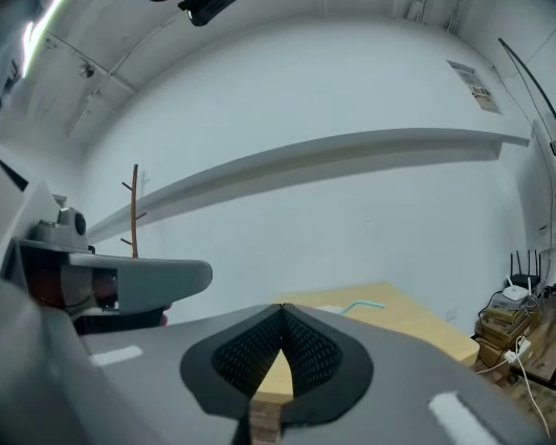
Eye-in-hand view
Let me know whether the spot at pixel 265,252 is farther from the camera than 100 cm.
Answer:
No
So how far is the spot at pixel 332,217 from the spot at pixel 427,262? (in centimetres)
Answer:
Approx. 58.3 cm
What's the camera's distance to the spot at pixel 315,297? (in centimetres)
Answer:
Approx. 65.4 cm
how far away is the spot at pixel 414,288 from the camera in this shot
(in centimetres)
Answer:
Approx. 62.9 cm
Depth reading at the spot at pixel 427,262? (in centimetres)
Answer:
Approx. 62.8 cm
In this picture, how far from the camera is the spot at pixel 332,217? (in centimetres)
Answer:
Approx. 78.3 cm
